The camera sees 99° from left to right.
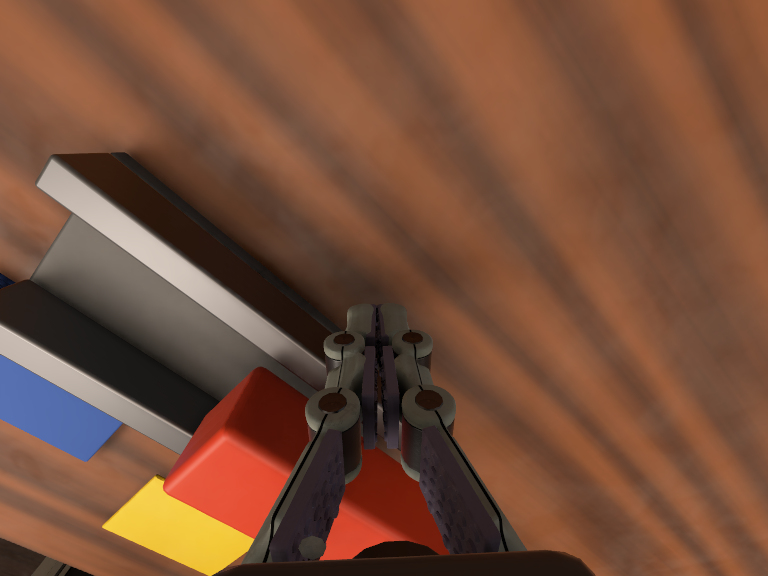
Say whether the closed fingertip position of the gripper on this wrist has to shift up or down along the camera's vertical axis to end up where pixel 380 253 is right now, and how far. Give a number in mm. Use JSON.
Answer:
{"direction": "up", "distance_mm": 42}

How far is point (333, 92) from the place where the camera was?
5.58 inches

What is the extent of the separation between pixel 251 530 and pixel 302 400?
53 mm

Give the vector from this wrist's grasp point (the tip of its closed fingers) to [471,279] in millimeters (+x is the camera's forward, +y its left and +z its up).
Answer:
(40, -50, 28)

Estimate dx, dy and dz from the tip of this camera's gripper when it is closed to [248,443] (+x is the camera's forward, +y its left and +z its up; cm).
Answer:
(-2.1, 4.6, -3.2)

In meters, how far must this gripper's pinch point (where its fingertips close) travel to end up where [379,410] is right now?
0.046

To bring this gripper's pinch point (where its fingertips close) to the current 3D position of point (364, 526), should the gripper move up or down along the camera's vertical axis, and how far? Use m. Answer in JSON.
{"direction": "down", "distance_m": 0.074}

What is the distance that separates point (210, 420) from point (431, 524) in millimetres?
115

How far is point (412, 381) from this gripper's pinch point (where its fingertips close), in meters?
0.039

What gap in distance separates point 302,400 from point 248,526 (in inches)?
2.03

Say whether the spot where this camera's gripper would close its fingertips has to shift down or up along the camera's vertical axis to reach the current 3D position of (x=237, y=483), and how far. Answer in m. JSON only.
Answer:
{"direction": "down", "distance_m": 0.049}

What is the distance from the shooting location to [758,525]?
270 mm

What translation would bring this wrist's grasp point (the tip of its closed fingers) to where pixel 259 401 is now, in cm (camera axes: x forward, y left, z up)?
(-0.6, 4.8, -2.2)

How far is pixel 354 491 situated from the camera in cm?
13.7

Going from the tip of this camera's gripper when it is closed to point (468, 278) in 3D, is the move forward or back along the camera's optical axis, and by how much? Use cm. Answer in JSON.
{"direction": "forward", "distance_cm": 4.0}

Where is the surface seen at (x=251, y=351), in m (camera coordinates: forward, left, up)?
(0.182, 0.074, -0.035)

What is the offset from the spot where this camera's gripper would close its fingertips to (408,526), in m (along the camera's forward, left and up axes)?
(0.008, -0.013, -0.083)

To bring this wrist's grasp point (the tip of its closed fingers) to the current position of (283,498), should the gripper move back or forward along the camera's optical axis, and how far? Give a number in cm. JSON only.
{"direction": "back", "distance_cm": 7.1}

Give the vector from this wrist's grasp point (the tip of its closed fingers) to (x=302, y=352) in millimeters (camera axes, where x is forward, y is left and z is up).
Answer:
(12, 35, -6)

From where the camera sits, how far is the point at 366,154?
15.2 centimetres
